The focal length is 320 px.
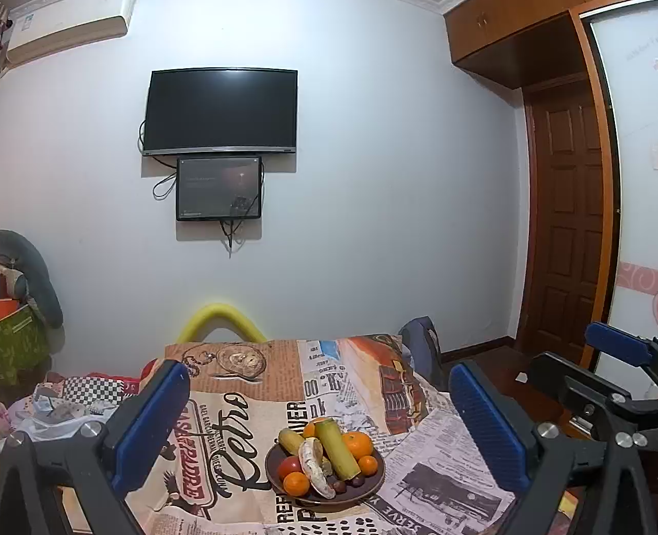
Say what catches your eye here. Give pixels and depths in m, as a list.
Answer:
- wooden door (568, 209): 1.648 m
- dark backpack (422, 346): 1.630 m
- peeled pale fruit (314, 461): 0.397 m
- TV (220, 111): 1.280 m
- retro newspaper-print cloth (228, 403): 0.602 m
- brown plate (365, 495): 0.373 m

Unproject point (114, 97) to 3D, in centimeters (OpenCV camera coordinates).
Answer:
(-106.9, -86.0, 113.9)

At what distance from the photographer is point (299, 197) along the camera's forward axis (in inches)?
60.59

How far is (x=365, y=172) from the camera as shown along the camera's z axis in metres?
1.63

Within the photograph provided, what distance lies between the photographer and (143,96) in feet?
3.92

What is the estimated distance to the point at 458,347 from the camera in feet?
6.79

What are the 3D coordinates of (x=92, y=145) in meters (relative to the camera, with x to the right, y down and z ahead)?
(-1.161, -0.608, 1.149)

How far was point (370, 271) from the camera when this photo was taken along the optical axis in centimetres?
172.9

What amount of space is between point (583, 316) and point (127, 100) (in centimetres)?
293.3

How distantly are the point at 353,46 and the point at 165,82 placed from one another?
3.414 feet

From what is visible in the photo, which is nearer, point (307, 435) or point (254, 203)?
point (307, 435)

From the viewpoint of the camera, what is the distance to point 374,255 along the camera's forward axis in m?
1.72

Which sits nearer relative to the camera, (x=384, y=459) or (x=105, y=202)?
(x=384, y=459)

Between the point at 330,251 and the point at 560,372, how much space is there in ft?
5.03

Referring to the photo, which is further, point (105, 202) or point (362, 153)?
point (362, 153)

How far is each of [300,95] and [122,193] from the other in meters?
1.01

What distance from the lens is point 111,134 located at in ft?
3.85

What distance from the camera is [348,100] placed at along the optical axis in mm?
1534
